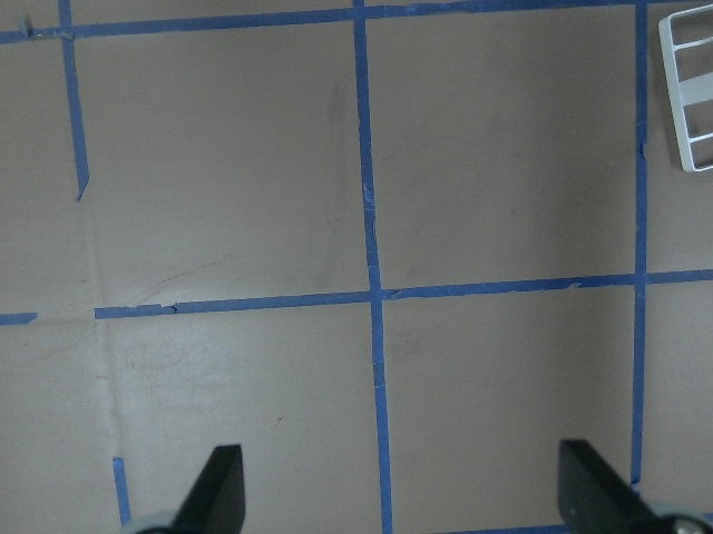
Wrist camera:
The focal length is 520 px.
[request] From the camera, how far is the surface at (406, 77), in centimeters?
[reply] The surface at (406, 77) sits about 43.8 cm away.
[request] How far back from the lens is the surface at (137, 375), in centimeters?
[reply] Depth: 47.1 cm.
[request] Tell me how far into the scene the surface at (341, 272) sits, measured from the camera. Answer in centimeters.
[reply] 46.0 cm.
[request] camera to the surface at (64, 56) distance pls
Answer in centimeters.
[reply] Close to 43.1 cm.
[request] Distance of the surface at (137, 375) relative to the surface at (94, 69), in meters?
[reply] It comes to 0.268 m.
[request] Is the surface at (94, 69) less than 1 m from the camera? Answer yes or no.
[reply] yes
